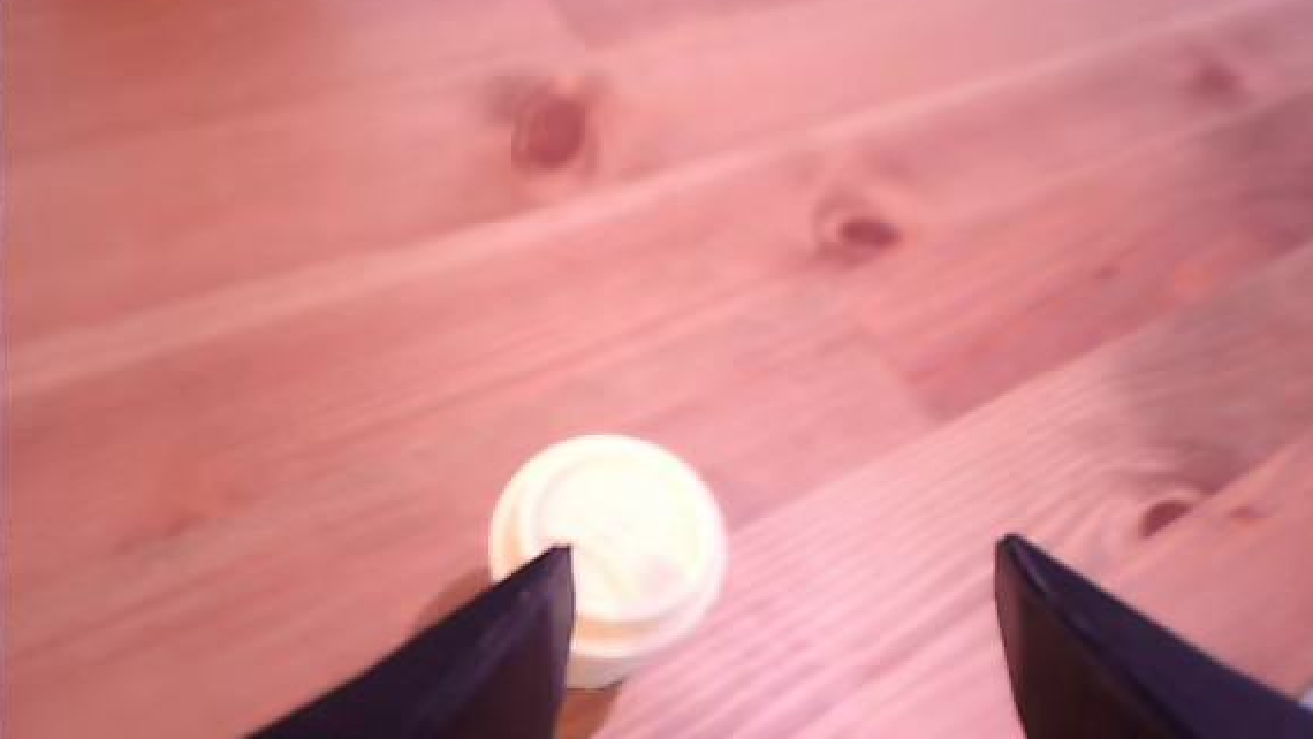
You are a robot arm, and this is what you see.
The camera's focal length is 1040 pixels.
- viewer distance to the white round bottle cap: 7 inches
